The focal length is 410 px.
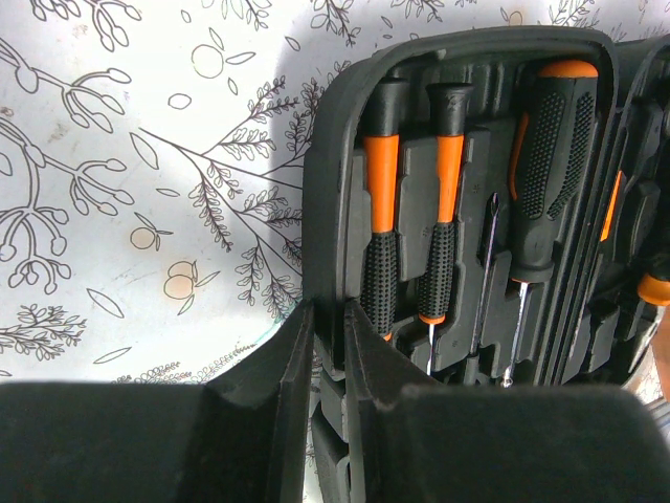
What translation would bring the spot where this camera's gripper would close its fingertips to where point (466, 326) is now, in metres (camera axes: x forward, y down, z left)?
(0.037, 0.013, -0.063)

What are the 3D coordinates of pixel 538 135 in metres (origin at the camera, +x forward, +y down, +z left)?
(0.163, -0.049, -0.081)

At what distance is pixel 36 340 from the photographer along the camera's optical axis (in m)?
0.12

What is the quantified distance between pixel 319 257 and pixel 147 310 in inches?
2.29

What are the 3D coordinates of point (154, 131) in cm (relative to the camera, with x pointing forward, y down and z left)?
(11.3, -3.5, 5.1)

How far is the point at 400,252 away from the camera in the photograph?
14.7cm

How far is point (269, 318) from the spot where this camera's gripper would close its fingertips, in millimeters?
24

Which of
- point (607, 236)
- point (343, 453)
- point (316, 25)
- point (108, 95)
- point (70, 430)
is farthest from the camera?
point (607, 236)

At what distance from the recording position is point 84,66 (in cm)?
10.0

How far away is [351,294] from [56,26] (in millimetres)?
106

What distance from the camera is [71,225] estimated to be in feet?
0.36

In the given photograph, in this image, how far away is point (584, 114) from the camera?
16.0 centimetres

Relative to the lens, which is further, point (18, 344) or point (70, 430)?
point (18, 344)

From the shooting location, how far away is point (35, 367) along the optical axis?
0.12 meters

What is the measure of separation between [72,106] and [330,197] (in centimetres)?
7.1

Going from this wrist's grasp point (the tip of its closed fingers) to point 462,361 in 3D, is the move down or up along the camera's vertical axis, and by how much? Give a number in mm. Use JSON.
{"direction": "down", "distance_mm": 32}

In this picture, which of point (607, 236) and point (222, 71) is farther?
point (607, 236)

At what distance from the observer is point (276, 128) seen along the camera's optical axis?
0.13m

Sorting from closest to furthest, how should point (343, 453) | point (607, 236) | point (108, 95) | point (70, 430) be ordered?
point (70, 430)
point (108, 95)
point (343, 453)
point (607, 236)

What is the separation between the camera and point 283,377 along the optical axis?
0.259 ft

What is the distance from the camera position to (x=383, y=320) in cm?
15.1

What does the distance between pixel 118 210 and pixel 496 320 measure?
0.17 m

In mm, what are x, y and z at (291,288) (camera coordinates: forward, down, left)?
(158, 12, 17)

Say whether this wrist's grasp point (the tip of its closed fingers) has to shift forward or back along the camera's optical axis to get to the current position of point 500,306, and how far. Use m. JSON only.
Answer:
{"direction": "forward", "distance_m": 0.048}

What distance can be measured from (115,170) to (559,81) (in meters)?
0.16

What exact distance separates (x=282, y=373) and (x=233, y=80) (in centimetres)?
8.7
